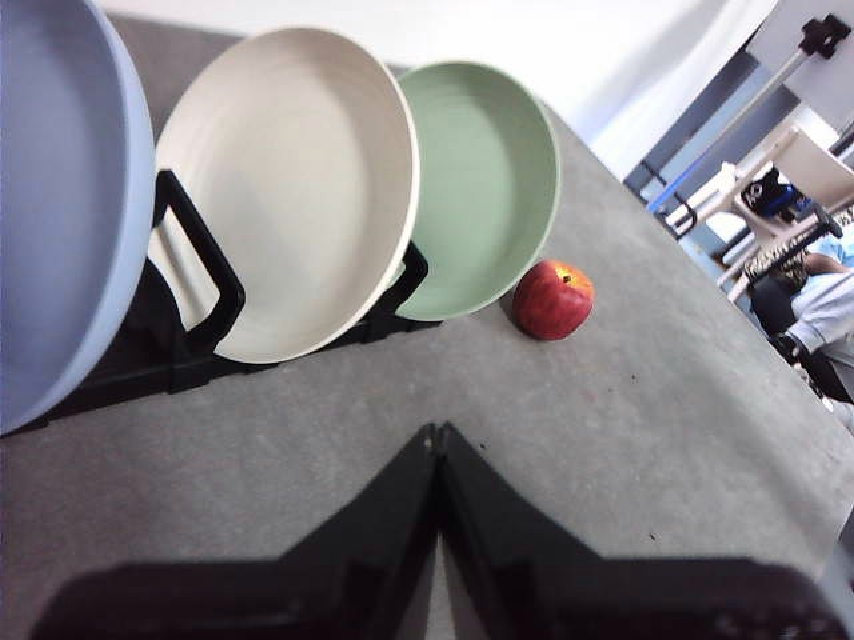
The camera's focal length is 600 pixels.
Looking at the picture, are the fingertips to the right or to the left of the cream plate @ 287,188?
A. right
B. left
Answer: A. right
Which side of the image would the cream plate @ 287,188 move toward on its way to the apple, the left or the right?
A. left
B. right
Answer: B. right
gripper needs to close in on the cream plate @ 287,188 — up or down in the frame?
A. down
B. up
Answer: B. up
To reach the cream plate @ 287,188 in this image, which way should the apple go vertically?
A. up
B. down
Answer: A. up
